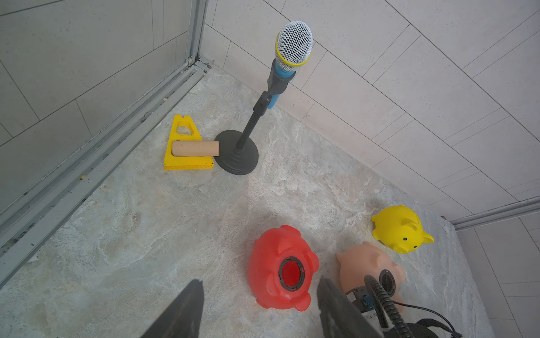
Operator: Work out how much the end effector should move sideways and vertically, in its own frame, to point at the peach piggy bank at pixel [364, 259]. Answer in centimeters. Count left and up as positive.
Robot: -20.0, -21.0
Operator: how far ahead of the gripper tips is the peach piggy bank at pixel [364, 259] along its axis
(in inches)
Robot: 7.7
